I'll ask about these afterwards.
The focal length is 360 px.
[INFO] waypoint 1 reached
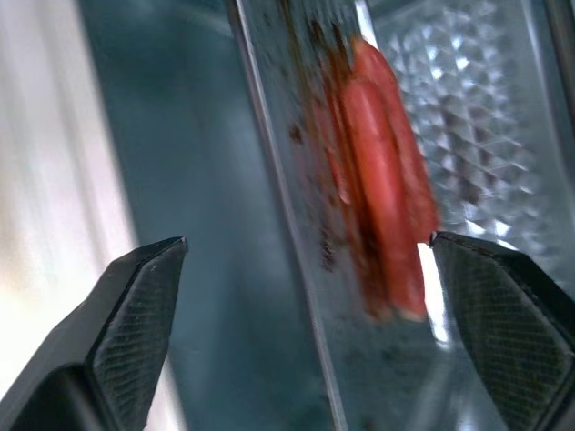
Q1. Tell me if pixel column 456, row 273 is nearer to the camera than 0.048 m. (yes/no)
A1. no

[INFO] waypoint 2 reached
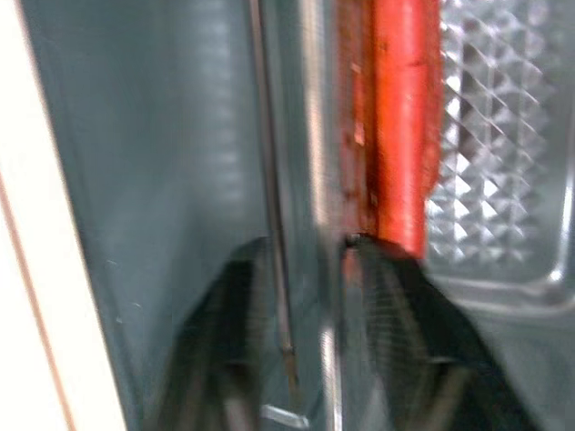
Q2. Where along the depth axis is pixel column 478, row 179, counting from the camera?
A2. 0.217 m

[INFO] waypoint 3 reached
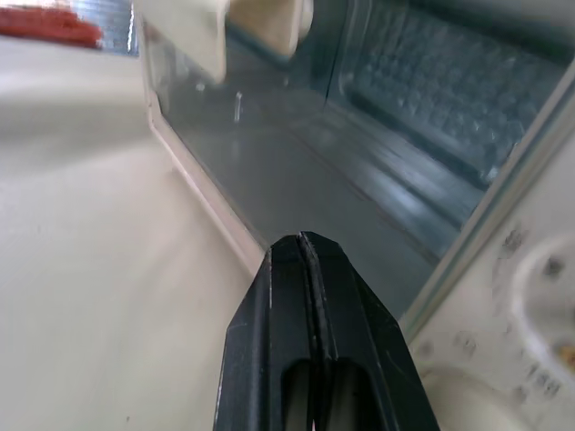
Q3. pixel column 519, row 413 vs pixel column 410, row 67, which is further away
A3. pixel column 410, row 67

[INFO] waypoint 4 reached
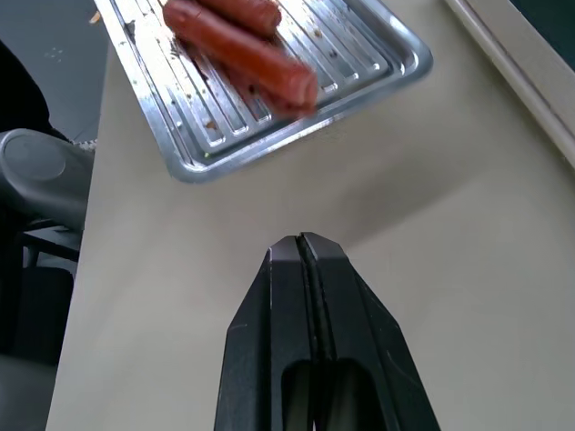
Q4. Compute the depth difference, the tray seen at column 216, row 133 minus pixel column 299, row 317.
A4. 0.122 m

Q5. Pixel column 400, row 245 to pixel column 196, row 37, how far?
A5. 0.159 m

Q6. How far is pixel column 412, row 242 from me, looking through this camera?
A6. 0.176 m

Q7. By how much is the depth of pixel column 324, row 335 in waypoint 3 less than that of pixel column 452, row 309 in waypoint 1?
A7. 0.029 m

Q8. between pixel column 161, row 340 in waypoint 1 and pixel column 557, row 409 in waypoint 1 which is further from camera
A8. pixel column 161, row 340 in waypoint 1

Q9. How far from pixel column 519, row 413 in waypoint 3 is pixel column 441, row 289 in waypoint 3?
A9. 0.041 m

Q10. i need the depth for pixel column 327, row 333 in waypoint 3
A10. 0.061 m

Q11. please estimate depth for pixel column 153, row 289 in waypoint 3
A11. 0.235 m

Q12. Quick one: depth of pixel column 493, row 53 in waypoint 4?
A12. 0.177 m

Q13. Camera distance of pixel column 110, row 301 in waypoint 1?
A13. 0.063 m

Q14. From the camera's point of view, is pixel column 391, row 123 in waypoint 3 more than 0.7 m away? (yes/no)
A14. no

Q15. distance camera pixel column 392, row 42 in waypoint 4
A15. 0.196 m

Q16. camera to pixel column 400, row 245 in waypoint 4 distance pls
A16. 0.176 m

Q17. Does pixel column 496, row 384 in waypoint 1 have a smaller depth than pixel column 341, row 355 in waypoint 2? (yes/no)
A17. yes

